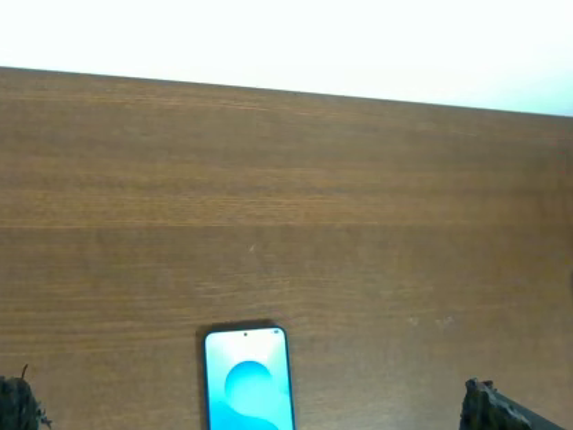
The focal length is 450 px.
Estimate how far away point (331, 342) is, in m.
0.427
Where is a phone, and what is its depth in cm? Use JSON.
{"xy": [251, 425], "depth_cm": 38.0}
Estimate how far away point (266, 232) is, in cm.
43.4
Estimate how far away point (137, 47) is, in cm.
39.1
